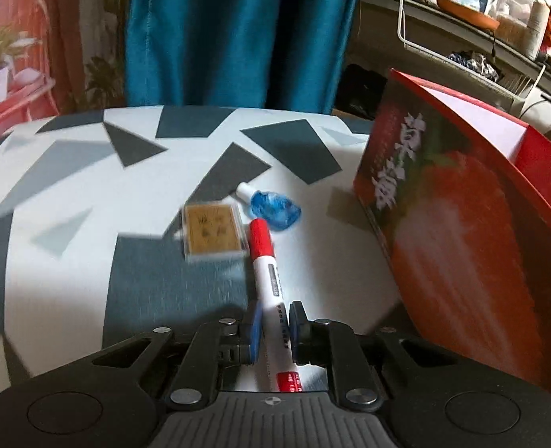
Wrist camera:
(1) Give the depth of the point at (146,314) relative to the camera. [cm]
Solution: 16.4
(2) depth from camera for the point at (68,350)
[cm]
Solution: 13.3
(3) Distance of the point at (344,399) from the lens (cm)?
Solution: 5.6
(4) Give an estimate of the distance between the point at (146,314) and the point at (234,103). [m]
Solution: 0.352
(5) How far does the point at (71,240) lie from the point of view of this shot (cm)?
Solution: 19.2
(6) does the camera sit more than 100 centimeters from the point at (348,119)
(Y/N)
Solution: N
